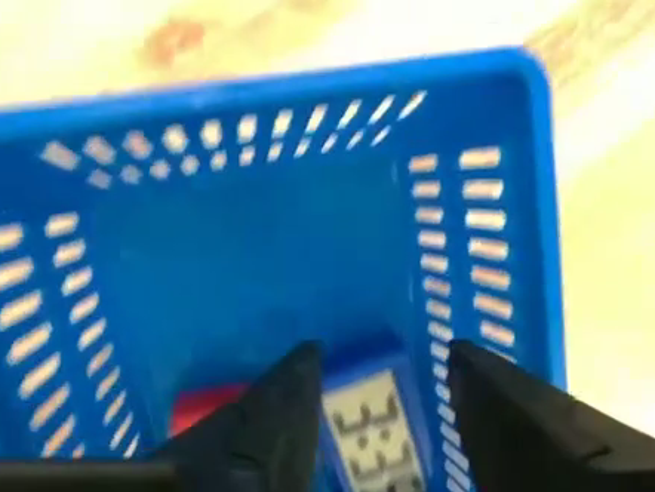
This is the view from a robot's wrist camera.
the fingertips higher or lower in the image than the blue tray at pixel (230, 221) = lower
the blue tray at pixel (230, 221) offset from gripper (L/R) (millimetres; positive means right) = -41
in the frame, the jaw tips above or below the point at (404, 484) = above
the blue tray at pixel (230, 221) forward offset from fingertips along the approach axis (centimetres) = 3.6
